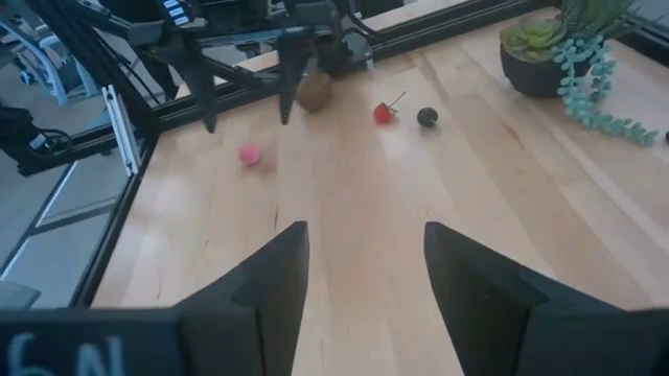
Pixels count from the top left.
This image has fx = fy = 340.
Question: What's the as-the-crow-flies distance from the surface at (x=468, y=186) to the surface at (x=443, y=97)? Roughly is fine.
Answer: 0.16 meters.

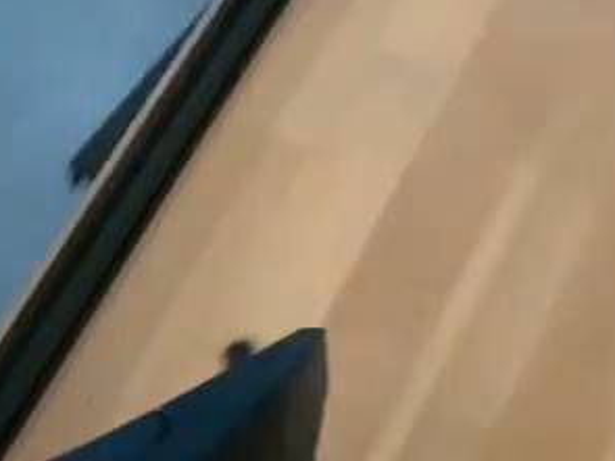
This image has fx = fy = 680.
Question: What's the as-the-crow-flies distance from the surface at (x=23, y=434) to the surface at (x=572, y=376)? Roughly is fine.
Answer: 0.26 meters.

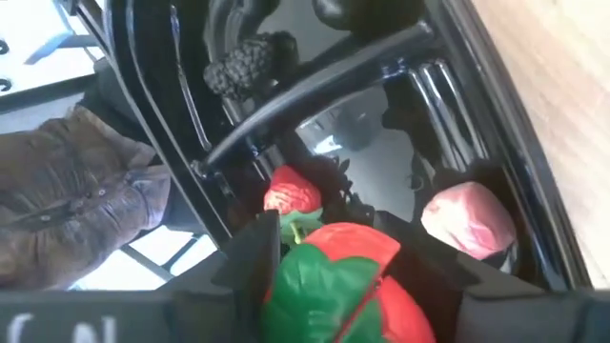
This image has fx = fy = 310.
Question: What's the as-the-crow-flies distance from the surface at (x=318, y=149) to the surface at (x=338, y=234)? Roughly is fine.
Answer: 0.08 meters.

